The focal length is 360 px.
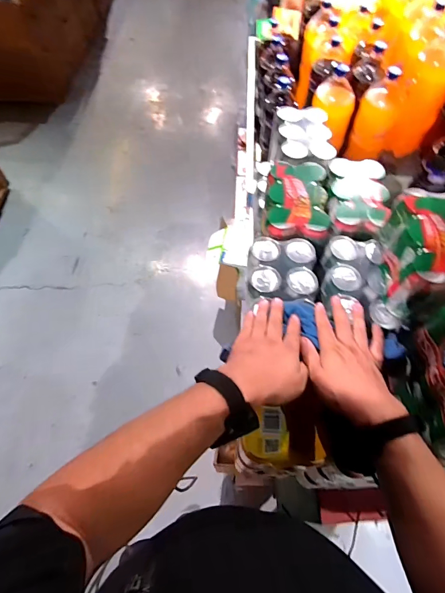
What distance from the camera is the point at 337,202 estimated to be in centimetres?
73.8

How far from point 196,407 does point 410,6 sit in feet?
4.234

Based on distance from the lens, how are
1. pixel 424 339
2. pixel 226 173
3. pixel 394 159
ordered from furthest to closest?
pixel 226 173, pixel 394 159, pixel 424 339

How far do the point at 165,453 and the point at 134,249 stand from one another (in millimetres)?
1962

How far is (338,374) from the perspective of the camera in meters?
0.486

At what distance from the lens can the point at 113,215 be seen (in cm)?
239.0

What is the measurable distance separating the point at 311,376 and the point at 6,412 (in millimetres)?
1699

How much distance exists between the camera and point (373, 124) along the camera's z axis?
102.3 cm

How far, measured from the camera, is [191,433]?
397 millimetres

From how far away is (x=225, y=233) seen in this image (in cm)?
179.8

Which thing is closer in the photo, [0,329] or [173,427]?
[173,427]

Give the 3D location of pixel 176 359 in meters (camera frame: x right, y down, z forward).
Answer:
(-0.231, 0.315, 1.869)

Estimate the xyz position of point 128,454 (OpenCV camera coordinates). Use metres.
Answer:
(-0.092, 0.155, 0.370)

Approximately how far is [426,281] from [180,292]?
1649 mm

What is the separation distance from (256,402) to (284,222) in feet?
1.294

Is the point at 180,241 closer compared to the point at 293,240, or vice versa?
the point at 293,240

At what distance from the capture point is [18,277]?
2118mm

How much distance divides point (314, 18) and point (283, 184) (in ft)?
2.629

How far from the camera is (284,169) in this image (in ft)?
2.538

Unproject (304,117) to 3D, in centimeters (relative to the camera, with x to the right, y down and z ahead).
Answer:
(20.6, -44.6, 87.6)

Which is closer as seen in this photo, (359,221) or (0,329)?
(359,221)

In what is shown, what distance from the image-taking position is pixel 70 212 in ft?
7.789

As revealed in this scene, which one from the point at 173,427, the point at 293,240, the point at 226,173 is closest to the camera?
the point at 173,427
